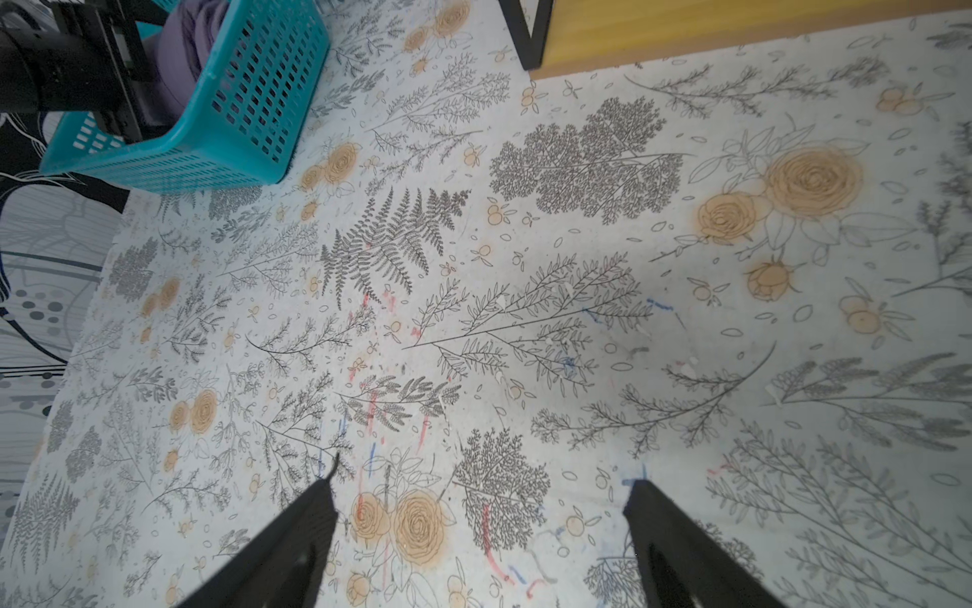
sideways and up-down end effector shift to the teal basket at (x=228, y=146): left by 24 centimetres, up by 7 centimetres
fingers to the teal basket forward along the approach axis: 28 centimetres
